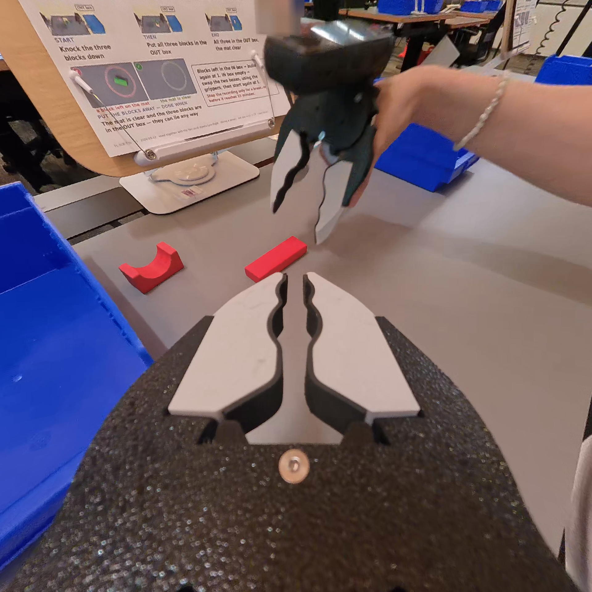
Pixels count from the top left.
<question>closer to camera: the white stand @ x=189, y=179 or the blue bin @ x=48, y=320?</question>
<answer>the blue bin</answer>
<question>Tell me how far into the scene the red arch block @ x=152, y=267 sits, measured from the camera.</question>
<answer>320 millimetres</answer>
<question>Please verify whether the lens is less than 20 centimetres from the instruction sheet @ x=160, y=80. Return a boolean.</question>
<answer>false</answer>
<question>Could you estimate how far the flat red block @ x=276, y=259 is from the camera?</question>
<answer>330 millimetres</answer>
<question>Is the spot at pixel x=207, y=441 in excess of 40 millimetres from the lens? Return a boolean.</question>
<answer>true</answer>
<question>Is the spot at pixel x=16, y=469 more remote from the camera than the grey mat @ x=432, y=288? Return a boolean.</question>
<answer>false</answer>
